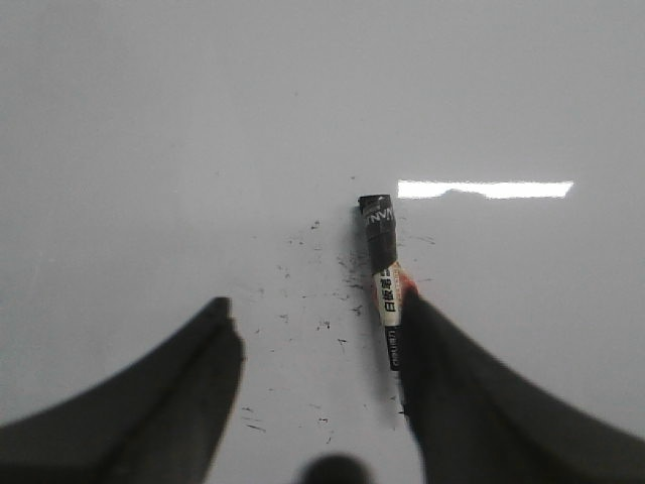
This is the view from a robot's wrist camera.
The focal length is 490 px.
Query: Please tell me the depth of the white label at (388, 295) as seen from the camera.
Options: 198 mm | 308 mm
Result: 308 mm
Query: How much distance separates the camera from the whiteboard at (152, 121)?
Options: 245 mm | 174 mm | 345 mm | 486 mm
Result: 345 mm
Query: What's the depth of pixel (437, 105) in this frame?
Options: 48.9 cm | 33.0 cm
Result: 33.0 cm
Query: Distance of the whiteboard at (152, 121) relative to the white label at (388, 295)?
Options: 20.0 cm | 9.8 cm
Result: 20.0 cm
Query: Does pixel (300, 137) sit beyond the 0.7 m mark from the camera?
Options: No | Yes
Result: No
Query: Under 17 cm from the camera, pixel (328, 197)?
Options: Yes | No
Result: No
